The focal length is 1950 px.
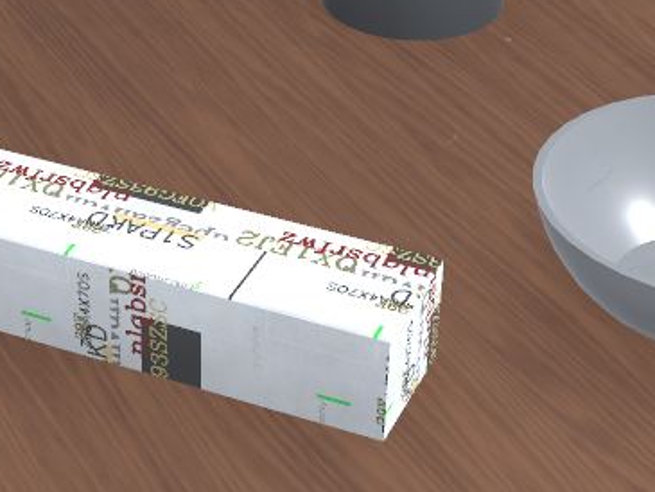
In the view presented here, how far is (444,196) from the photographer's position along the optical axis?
0.702 meters

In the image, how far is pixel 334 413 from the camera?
588mm

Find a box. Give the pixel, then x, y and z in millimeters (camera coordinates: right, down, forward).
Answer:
(171, 286), at (-47, 12, 587)

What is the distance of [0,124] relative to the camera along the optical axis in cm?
73.4

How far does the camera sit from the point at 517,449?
1.925 feet

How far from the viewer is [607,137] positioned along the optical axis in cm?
67.2

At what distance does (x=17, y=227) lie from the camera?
0.608 m

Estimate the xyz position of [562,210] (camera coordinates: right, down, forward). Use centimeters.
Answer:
(7.7, -1.1, 65.0)

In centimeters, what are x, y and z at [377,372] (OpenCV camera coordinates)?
(1.5, 3.7, 57.3)

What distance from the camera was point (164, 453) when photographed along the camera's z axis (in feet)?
1.899

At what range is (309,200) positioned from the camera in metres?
0.697

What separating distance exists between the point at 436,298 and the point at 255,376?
0.061 meters
